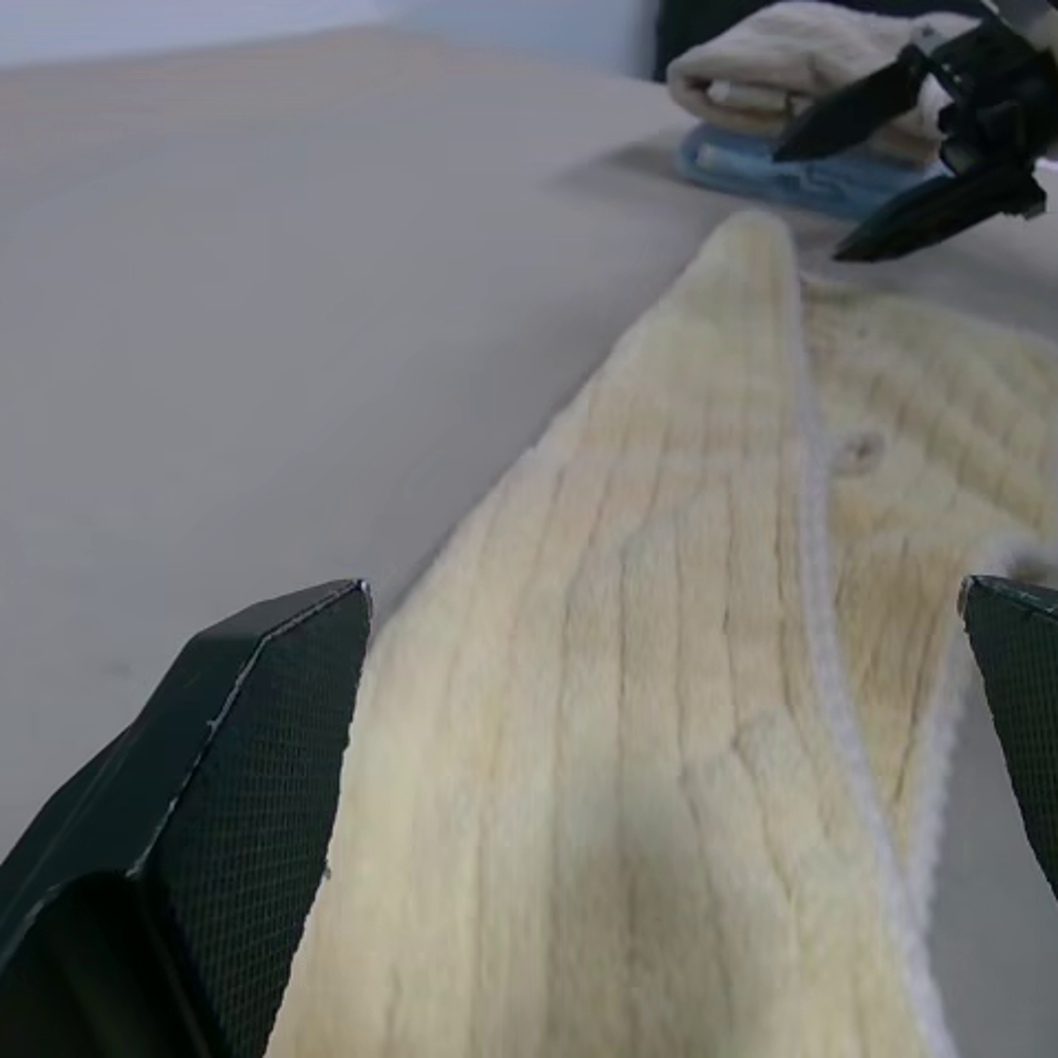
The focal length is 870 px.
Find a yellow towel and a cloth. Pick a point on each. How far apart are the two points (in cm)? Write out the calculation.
Yellow towel: at (655, 717), depth ≈ 17.7 cm
Cloth: at (792, 54), depth ≈ 47.3 cm
Gap across the image ≈ 31.6 cm
Depth gap = 47.3 - 17.7 = 29.6 cm
Straight-line distance = √(gap across the image² + depth gap²) = √(31.6² + 29.6²) = 43.3 cm
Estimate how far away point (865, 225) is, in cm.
36.6
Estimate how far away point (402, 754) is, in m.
0.16
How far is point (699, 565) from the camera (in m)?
0.22
